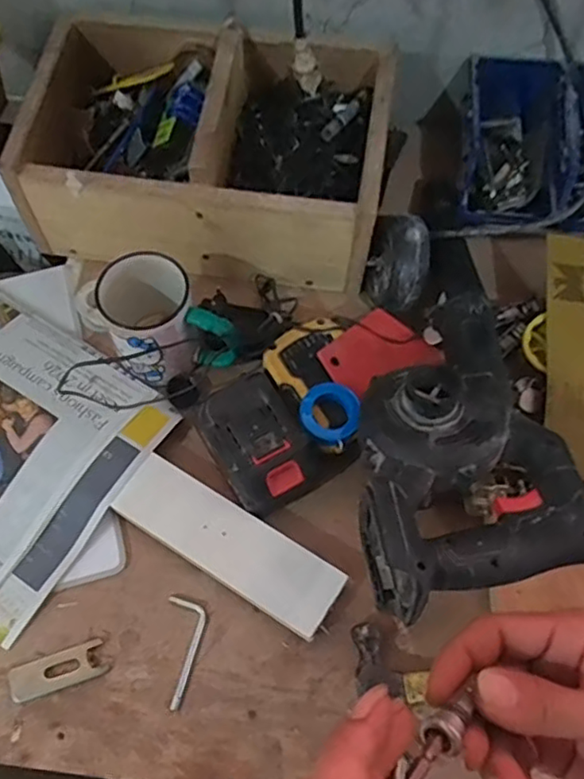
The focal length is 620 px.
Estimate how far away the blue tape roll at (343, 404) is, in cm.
54.0
